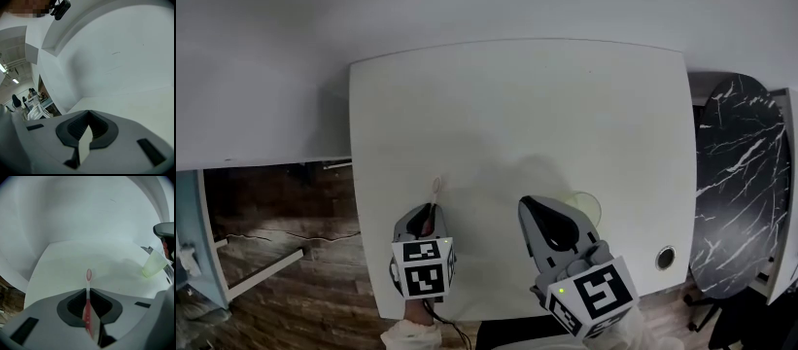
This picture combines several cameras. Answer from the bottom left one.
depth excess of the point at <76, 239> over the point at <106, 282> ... 0.199 meters
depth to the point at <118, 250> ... 0.257 meters
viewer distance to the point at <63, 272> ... 0.149 meters
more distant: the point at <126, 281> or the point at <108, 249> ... the point at <108, 249>
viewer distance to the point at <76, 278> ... 0.138 meters
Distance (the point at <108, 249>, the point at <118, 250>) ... 0.066 meters
